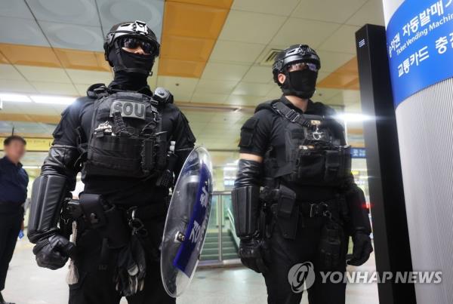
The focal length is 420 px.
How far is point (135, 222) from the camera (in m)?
1.588
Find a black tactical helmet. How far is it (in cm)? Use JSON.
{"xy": [130, 32], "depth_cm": 177.2}
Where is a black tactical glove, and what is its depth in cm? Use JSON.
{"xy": [131, 268], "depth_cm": 152.5}
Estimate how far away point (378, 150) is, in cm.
187.9
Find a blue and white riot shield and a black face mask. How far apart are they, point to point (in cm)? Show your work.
Blue and white riot shield: at (186, 222), depth ≈ 151.5 cm
Black face mask: at (130, 70), depth ≈ 176.7 cm
Offset in the image plane ≈ 65.7 cm
Depth offset = 176.7 − 151.5 = 25.2 cm
Straight-line distance = √(offset in the image plane² + depth offset²) = √(65.7² + 25.2²) = 70.4 cm
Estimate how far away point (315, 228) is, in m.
1.873
